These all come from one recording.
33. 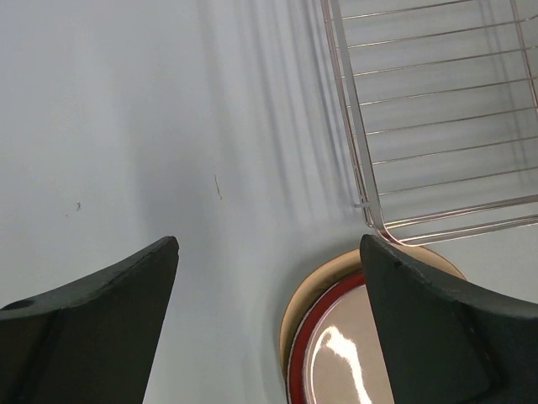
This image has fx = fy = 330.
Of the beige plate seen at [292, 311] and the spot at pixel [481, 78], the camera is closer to the beige plate seen at [292, 311].
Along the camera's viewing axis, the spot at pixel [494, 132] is 34.3 cm out.
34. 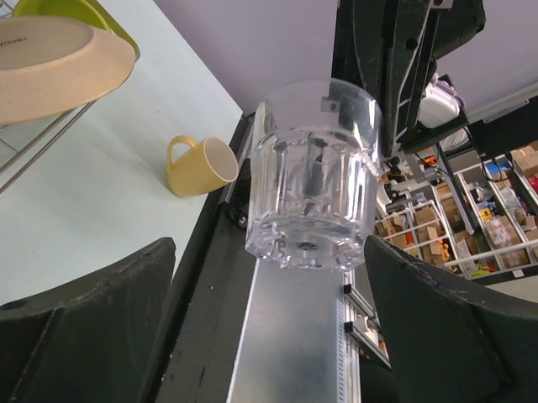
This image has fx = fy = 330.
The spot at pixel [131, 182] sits 48.9 cm from the camera.
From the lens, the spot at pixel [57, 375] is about 7.3 cm away.
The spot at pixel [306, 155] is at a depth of 16.1 cm.
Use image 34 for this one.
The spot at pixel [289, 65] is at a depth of 82.2 cm.
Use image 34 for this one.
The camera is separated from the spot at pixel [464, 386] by 7.0 cm.
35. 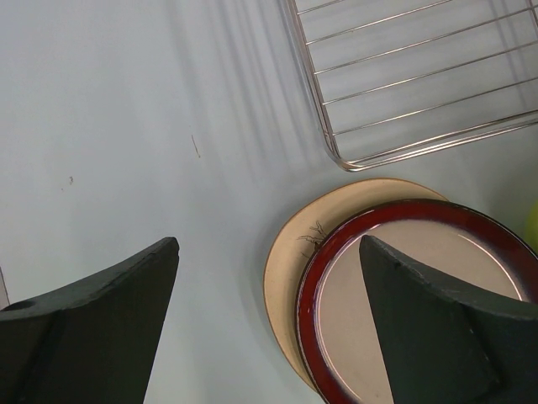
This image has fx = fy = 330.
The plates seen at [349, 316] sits 29.3 cm from the camera.
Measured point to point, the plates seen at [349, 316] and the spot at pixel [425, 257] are 8.4 cm apart.
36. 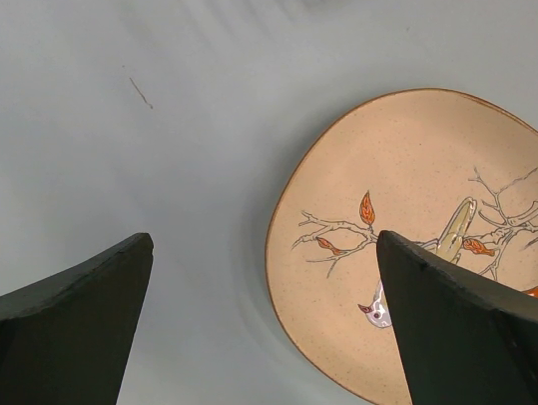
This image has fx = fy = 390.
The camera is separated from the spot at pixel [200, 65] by 25.9 cm.
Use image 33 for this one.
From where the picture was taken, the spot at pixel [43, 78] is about 32.9 cm away.
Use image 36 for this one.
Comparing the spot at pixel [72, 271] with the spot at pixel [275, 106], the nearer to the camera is the spot at pixel [72, 271].
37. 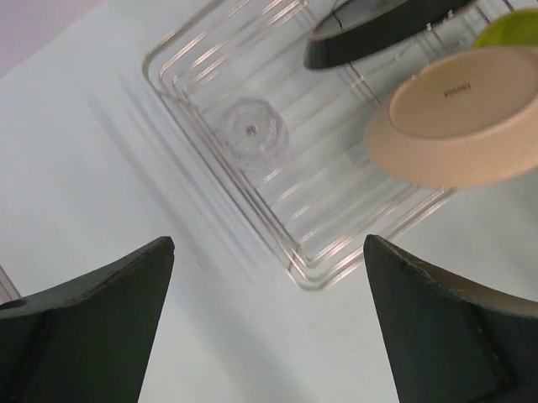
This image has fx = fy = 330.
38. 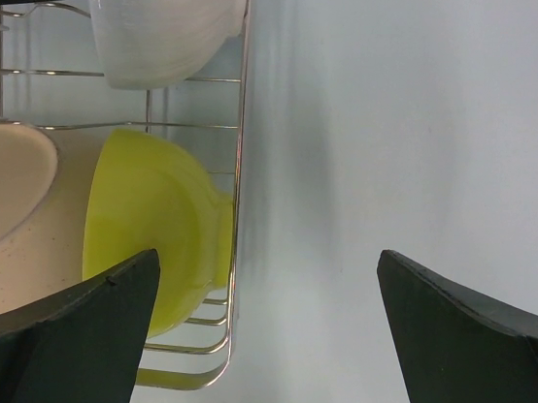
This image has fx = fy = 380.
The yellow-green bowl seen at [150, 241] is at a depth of 16.9 cm.
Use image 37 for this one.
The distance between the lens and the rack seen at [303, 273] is 44.1 cm.
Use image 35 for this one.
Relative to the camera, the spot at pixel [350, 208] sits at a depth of 29.5 cm.
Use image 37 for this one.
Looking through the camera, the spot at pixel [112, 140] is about 44.9 cm away.
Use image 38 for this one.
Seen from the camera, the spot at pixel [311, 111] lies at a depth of 27.1 cm.
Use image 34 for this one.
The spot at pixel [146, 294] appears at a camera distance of 11.9 cm.
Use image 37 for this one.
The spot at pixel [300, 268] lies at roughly 44.2 cm from the camera.
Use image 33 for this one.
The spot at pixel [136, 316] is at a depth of 10.9 cm.
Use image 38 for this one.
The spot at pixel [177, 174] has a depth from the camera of 17.9 cm.
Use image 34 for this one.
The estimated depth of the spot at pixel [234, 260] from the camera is 61.3 cm.
